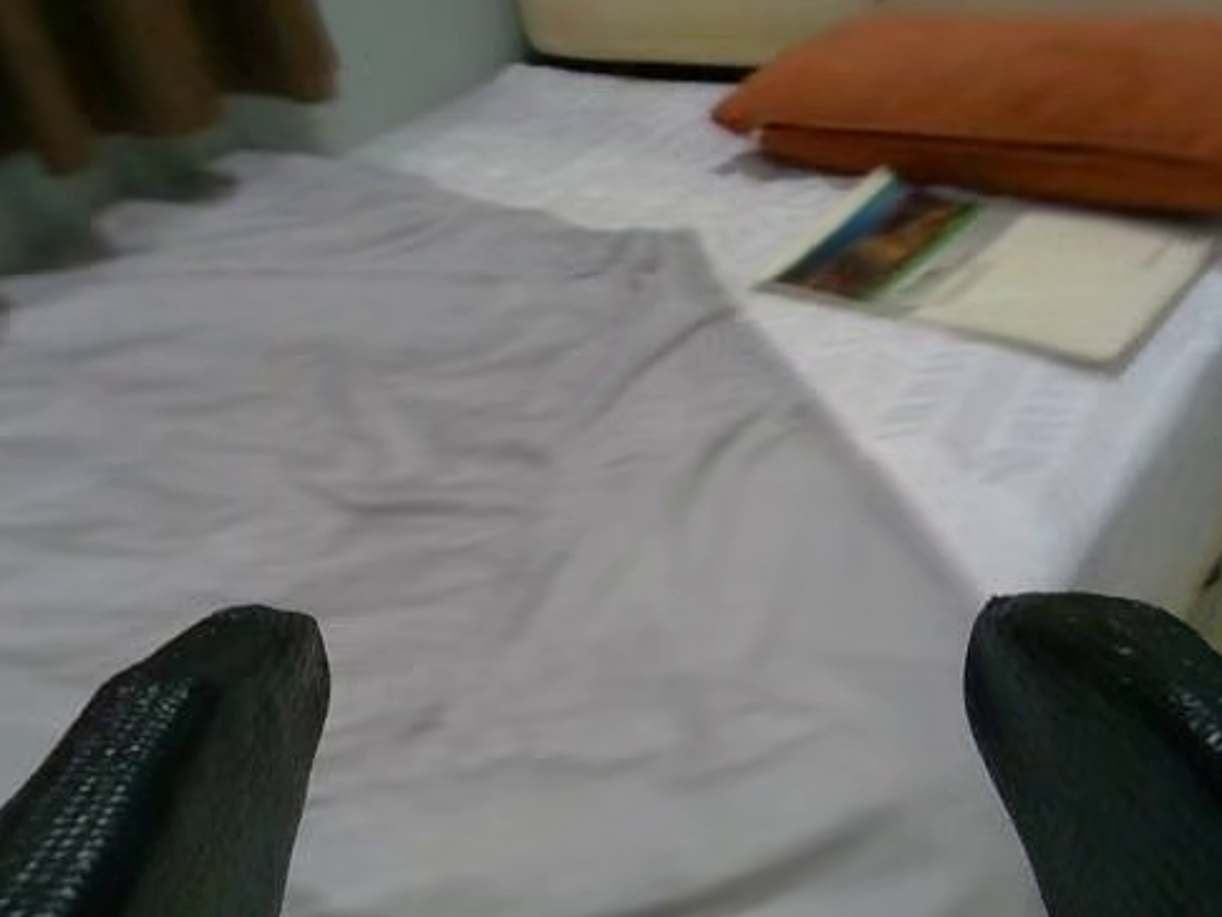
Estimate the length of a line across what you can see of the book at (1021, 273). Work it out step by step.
True size ≈ 27.5 cm
Edges: (817, 235), (1176, 302)
Size in pixels = sqrt((1176 - 817)^2 + (302 - 235)^2) = 365 px
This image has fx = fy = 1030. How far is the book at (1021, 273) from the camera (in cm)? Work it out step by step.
Depth = focal length * true size / size in pixels = 1030 * 27.5 / 365 = 77.6 cm
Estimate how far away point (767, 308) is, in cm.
78.4
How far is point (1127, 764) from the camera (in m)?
0.075
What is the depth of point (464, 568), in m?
0.568
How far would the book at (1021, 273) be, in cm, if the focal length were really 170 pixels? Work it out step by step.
Depth = focal length * true size / size in pixels = 170 * 27.5 / 365 = 12.8 cm
